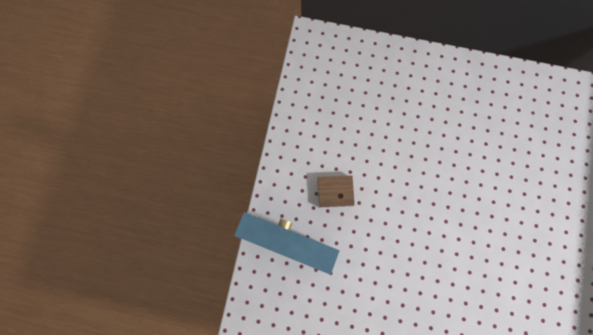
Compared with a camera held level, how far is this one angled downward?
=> roughly 79°
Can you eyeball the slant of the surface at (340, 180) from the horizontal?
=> roughly 0°
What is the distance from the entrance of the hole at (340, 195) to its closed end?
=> roughly 10 mm
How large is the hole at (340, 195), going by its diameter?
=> roughly 12 mm
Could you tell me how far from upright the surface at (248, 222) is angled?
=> roughly 90°
